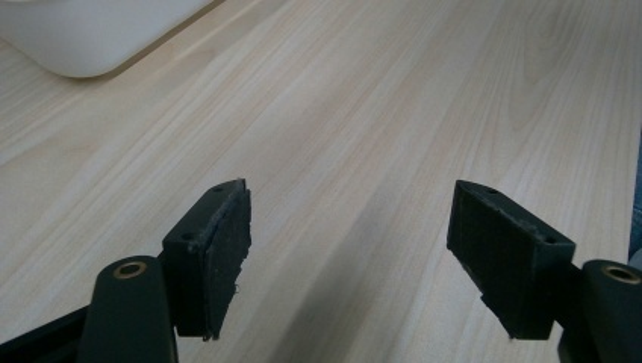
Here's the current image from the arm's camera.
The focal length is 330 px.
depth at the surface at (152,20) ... 0.17 meters
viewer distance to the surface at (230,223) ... 0.08 meters
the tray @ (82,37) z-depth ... 0.14 meters
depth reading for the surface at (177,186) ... 0.15 meters
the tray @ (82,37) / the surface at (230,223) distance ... 0.12 meters
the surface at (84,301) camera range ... 0.12 meters
